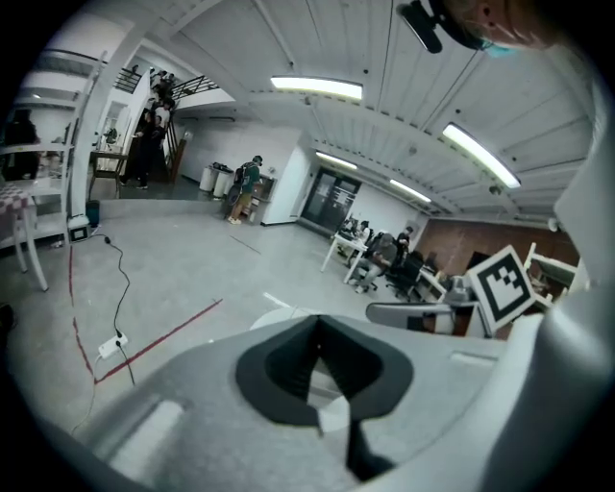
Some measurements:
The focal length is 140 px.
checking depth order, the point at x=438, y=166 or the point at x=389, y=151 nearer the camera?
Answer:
the point at x=438, y=166
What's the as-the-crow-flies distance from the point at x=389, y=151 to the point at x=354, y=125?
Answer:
around 0.98 m
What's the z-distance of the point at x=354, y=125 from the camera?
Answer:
around 2.29 m
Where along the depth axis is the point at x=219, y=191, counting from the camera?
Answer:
around 3.38 m
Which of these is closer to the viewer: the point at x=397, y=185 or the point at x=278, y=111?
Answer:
the point at x=278, y=111
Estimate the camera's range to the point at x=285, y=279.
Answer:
around 2.02 m
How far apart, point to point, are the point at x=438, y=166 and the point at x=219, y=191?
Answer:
around 5.16 m
